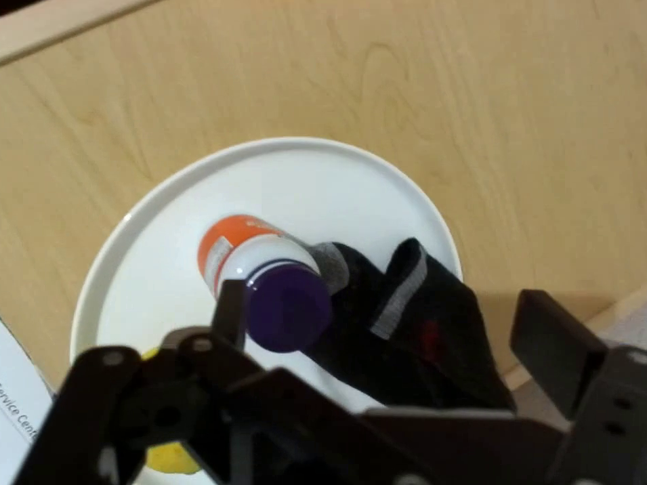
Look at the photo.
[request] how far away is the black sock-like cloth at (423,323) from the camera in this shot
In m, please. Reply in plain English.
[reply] Around 0.311m.
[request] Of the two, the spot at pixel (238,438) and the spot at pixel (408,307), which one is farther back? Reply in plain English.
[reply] The spot at pixel (408,307) is farther.
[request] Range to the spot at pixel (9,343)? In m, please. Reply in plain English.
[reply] The camera is 0.304m from the spot at pixel (9,343).
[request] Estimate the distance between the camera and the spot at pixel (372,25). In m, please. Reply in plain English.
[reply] The camera is 0.309m from the spot at pixel (372,25).
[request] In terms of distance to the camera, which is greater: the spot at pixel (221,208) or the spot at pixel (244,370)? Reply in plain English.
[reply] Looks like the spot at pixel (221,208).
